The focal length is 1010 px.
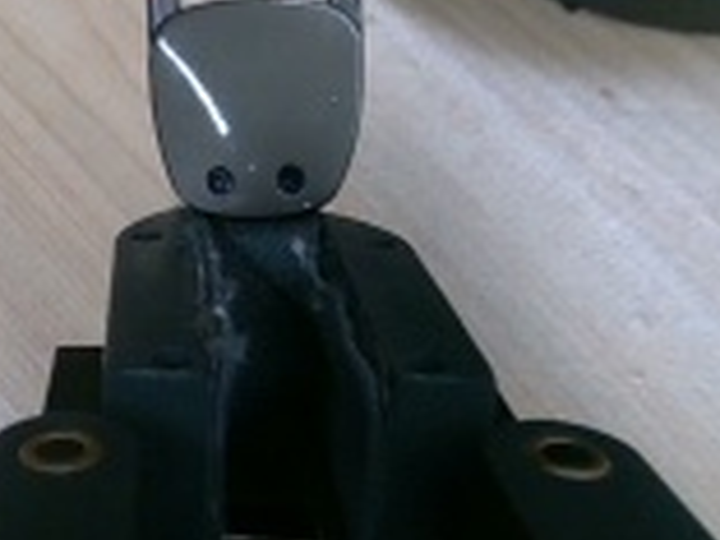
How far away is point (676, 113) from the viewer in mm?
175

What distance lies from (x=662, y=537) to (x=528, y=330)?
10.0 centimetres

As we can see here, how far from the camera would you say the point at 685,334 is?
0.567ft

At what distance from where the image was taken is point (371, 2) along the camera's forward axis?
168 millimetres

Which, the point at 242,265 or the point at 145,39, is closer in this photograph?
the point at 242,265

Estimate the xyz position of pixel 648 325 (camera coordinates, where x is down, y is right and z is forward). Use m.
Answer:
(0.009, 0.045, 0.172)

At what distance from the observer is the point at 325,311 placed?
3.69 inches

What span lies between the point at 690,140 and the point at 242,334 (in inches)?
4.17

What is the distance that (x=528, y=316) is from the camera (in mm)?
169

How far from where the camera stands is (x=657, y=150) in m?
0.17

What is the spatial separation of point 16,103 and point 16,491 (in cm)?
10.5

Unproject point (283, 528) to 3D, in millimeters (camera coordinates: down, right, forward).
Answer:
(23, -7, 91)

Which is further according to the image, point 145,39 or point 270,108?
point 145,39

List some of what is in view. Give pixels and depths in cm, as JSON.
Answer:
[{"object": "silver carabiner key clip", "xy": [256, 103], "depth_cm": 9.6}]

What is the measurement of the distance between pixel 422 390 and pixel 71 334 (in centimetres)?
9.2

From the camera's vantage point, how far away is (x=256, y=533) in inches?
3.57

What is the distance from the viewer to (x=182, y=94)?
0.10 m

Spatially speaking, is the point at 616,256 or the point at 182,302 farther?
the point at 616,256
